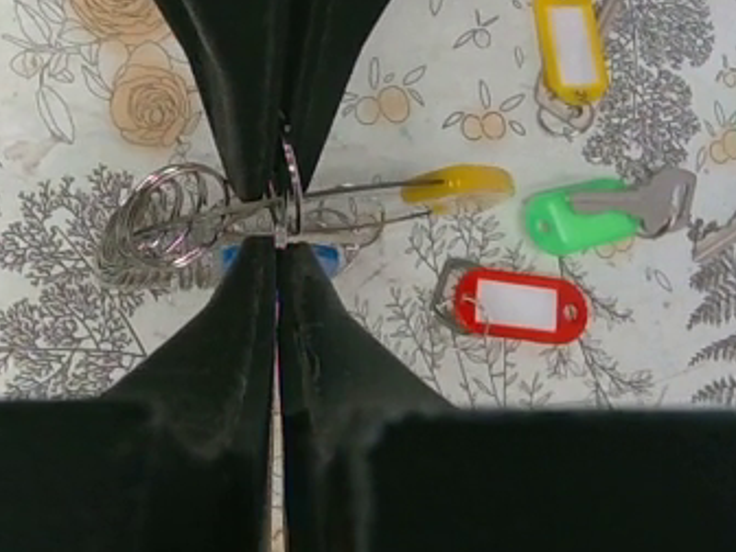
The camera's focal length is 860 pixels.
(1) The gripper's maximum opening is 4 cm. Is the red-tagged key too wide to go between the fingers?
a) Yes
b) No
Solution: b
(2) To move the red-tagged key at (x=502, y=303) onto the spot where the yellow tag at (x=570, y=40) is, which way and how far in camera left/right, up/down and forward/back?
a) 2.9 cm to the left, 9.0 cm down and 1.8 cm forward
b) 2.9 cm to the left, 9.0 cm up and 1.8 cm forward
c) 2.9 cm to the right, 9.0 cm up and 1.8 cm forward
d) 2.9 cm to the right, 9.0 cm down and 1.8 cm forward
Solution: c
